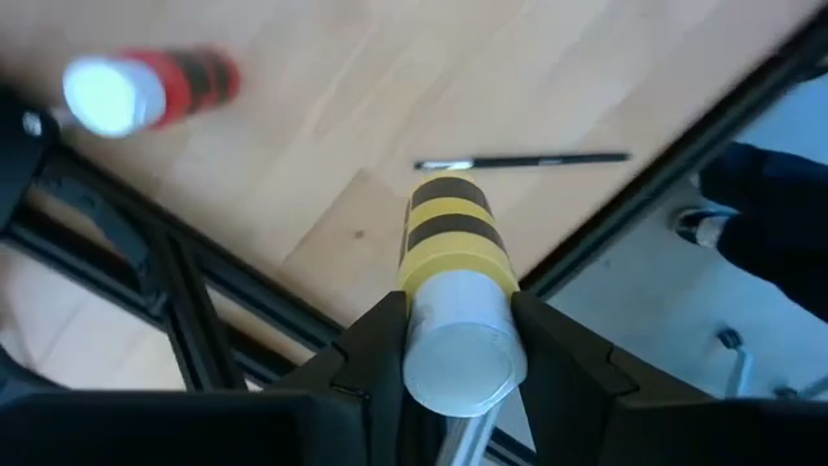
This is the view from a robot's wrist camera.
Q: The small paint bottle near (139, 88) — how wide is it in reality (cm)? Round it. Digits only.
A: 3
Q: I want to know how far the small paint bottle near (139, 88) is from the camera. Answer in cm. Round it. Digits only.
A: 16
